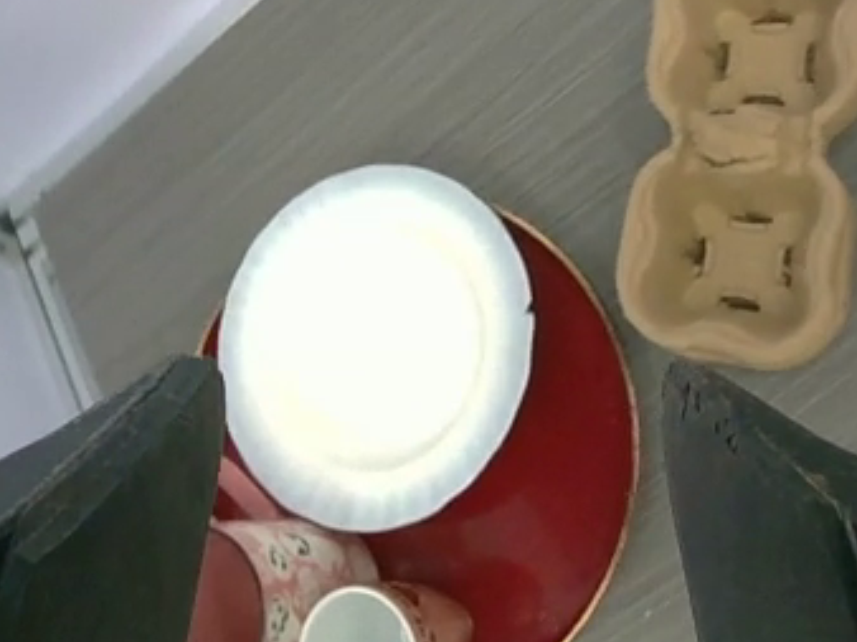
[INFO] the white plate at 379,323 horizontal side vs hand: left
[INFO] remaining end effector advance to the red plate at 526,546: 14.3 centimetres
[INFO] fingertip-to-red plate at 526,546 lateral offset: right: 3.9 centimetres
